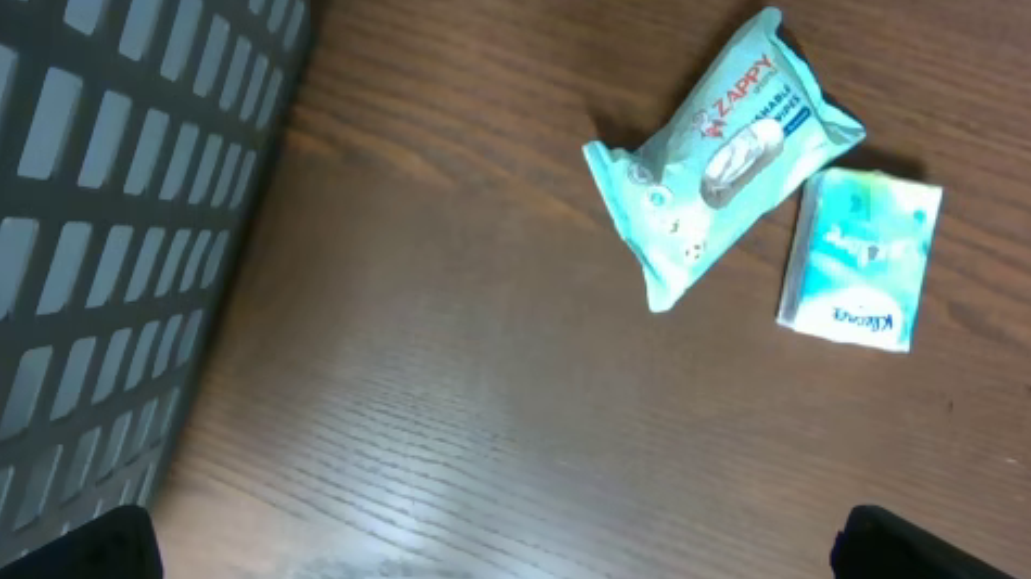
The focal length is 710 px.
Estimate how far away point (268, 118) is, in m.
0.306
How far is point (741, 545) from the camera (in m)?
0.340
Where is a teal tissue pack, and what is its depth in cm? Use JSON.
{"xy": [867, 217], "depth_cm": 30.3}
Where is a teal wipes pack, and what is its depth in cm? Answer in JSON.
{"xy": [756, 133], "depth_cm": 29.6}
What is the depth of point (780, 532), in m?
0.339
